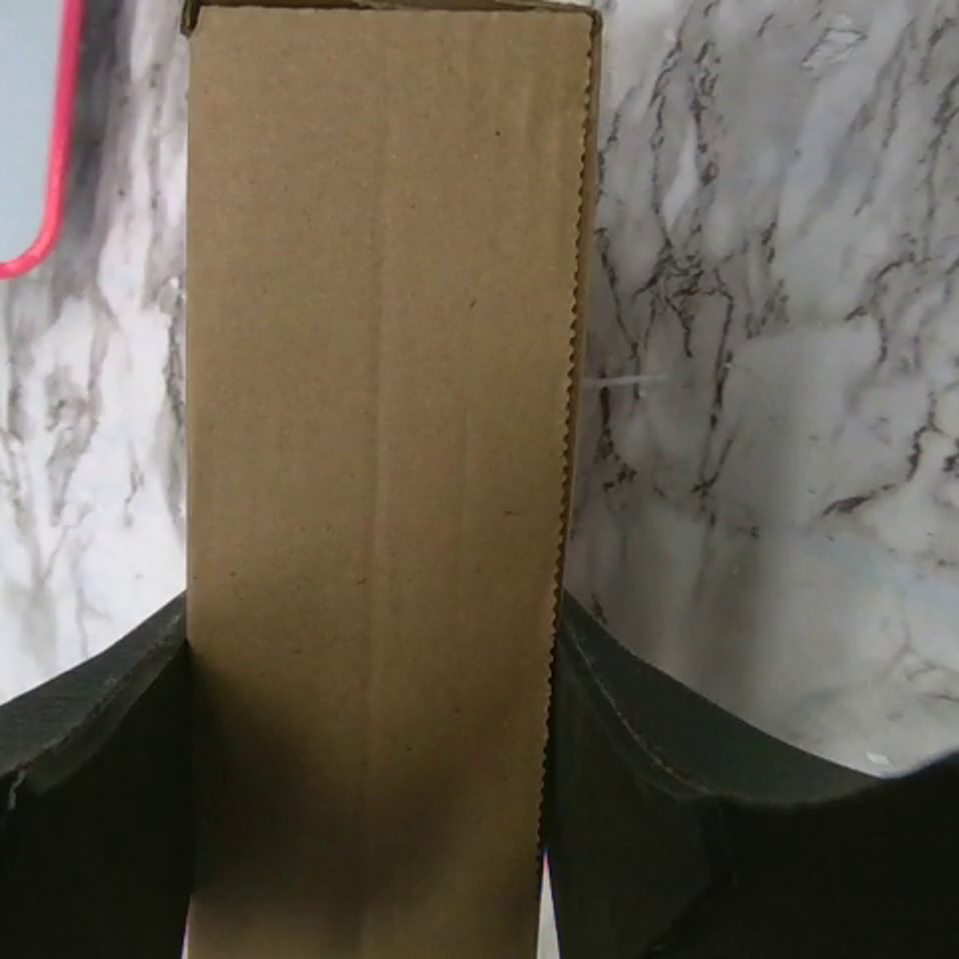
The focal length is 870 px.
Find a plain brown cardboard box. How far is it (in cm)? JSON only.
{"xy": [392, 160], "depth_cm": 10.4}
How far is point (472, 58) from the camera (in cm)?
10.2
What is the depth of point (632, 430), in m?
0.204
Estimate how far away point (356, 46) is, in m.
0.102
